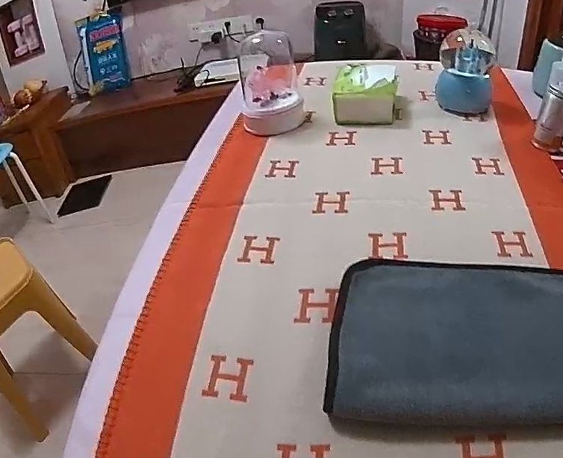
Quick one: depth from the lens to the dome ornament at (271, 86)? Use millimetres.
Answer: 747mm
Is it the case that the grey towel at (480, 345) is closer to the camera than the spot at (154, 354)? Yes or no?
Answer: Yes
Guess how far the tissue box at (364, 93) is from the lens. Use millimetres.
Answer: 722mm
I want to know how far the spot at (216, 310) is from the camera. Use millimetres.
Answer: 480mm
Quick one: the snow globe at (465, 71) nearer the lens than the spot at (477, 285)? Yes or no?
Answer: No
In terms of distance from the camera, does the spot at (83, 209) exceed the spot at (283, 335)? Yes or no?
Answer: Yes
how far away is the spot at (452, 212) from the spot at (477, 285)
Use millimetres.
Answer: 140mm
